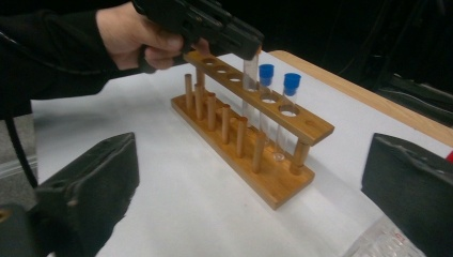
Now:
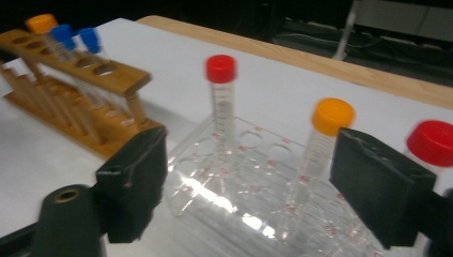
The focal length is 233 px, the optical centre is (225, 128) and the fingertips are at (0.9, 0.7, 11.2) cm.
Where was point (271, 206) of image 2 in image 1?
out of view
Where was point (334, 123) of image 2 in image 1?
out of view
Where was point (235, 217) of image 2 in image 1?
out of view
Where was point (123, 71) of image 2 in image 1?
[307, 117]
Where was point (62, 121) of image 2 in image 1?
[222, 137]
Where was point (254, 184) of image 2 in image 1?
out of view
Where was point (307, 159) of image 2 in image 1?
out of view
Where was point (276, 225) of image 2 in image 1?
out of view
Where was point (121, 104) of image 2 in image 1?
[281, 140]
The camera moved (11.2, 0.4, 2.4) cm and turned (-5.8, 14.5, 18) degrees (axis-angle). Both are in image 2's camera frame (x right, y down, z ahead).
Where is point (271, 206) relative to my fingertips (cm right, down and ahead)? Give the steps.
Match in image 1: out of view, so can't triangulate
Depth by eye: about 14.1 cm
Right of the camera = (x - centre x) * depth / focal length = (271 - 225) * 14.1 / 233 = 2.8 cm
Down from the camera = (y - centre y) * depth / focal length = (206 - 128) * 14.1 / 233 = 4.7 cm
Offset = (right, down, depth) - fingertips = (2.8, 4.7, 14.1) - (0.9, 0.7, 11.2) = (1.9, 4.0, 2.9) cm
Is that point where the fingertips would close? no
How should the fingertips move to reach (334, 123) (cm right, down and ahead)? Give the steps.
Match in image 1: out of view, so can't triangulate
Depth by eye: about 11.9 cm
Right of the camera = (x - centre x) * depth / focal length = (334 - 225) * 11.9 / 233 = 5.6 cm
Down from the camera = (y - centre y) * depth / focal length = (123 - 128) * 11.9 / 233 = -0.3 cm
Offset = (right, down, depth) - fingertips = (5.6, -0.3, 11.9) - (0.9, 0.7, 11.2) = (4.7, -1.0, 0.7) cm
Is that point where the fingertips would close? maybe
